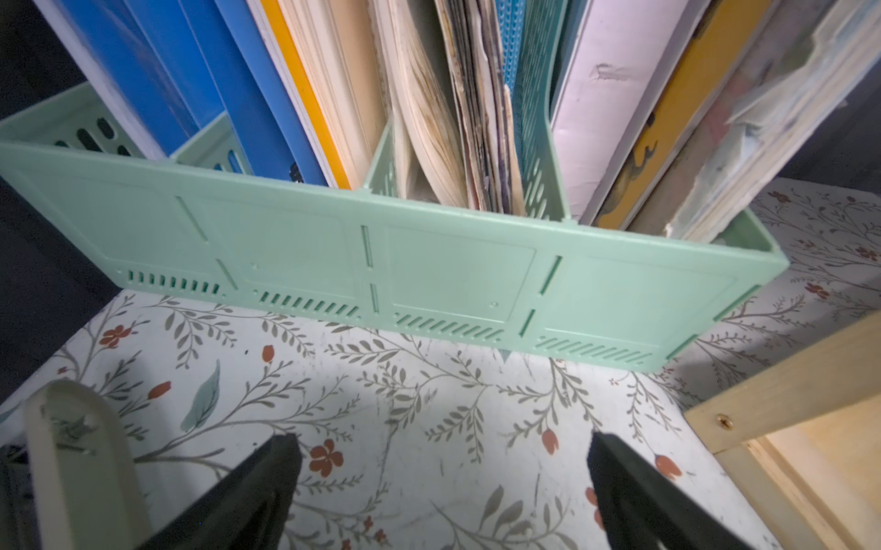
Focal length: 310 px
**Is the shelf post at x=786, y=394 positioned to the left or right of the gripper in this frame?**
right

**left/right distance from the fingertips to the mint-green file organizer at x=430, y=276**
left by 5 mm

